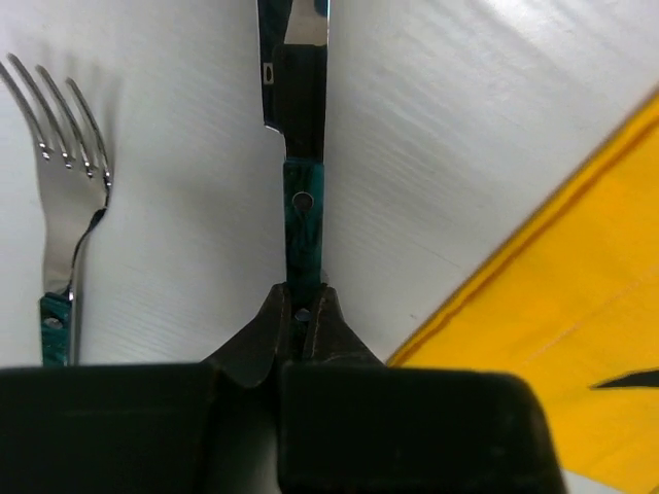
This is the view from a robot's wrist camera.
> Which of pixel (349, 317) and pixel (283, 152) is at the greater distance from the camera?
The more distant is pixel (349, 317).
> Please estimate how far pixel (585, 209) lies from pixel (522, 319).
It's about 4.9 cm.
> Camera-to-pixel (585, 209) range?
I'd estimate 12.5 cm.
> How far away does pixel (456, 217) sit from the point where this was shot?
It's 13.2 cm away.
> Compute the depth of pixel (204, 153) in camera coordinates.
Estimated at 12.6 cm.
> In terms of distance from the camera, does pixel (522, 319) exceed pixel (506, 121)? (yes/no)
yes
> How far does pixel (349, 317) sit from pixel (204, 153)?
8.3 cm or so.
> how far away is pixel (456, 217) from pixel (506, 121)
~3.3 cm
